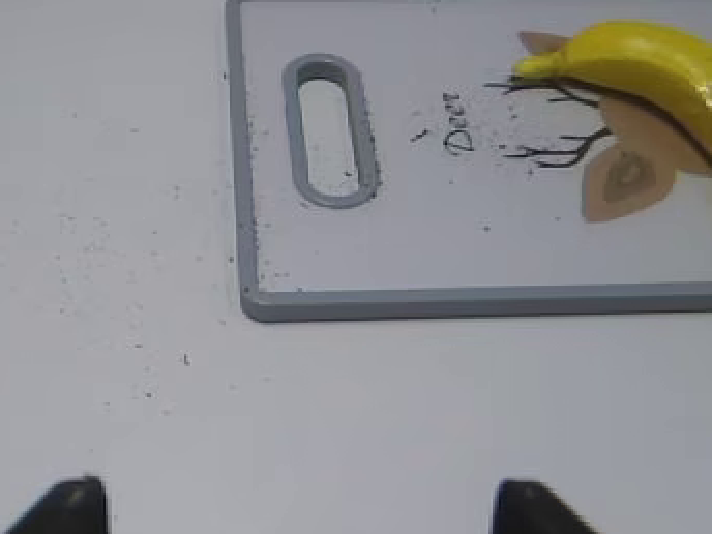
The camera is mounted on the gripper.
<question>distance from camera to the point at column 11, row 131? Use a full sentence.</question>
<answer>The point at column 11, row 131 lies at roughly 19.1 in from the camera.</answer>
<question>Distance of the point at column 481, row 160 from the lens? Use a full sentence.</question>
<answer>The photo places the point at column 481, row 160 at a depth of 19.5 in.</answer>
<question>camera to the point at column 19, row 315 distance pls
Use a full sentence.</question>
<answer>The point at column 19, row 315 is at a depth of 16.4 in.</answer>
<question>If you stretched a string from the point at column 19, row 315 straight to the point at column 11, row 131, how long would it be? Use a full sentence.</question>
<answer>distance from the point at column 19, row 315 to the point at column 11, row 131 is roughly 4.5 in</answer>
